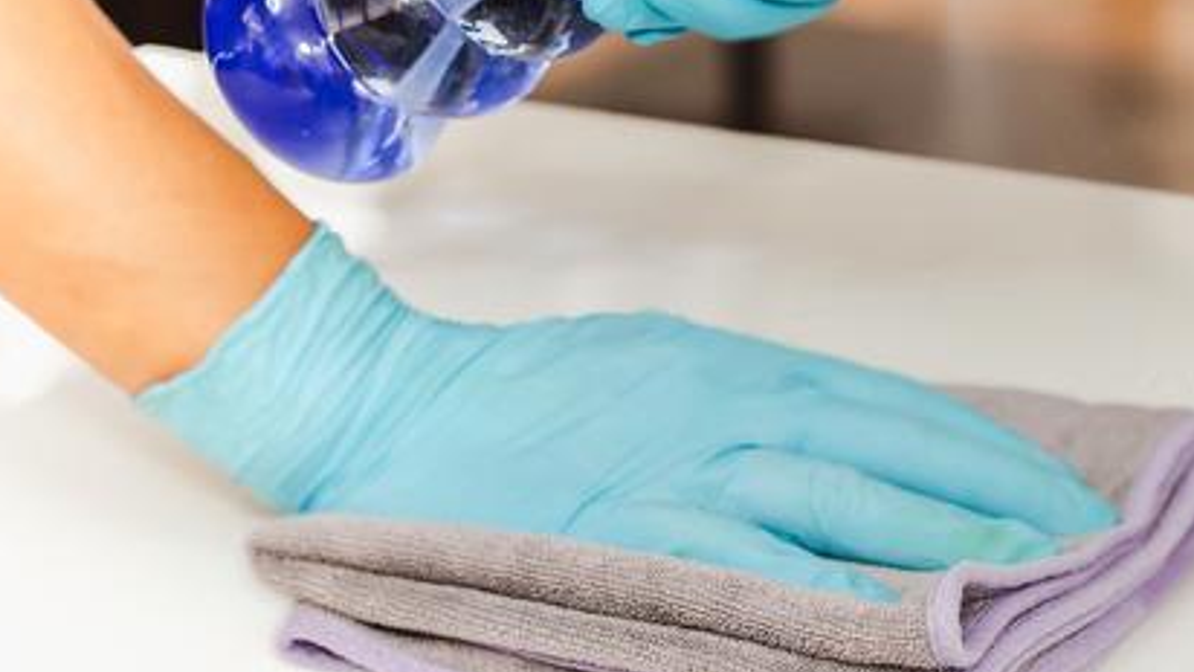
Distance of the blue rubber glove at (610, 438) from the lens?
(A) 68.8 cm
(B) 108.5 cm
B
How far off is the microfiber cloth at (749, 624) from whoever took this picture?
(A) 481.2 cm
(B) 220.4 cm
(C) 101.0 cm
C
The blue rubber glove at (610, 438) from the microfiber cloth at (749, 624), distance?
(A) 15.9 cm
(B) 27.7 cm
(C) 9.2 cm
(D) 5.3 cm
C
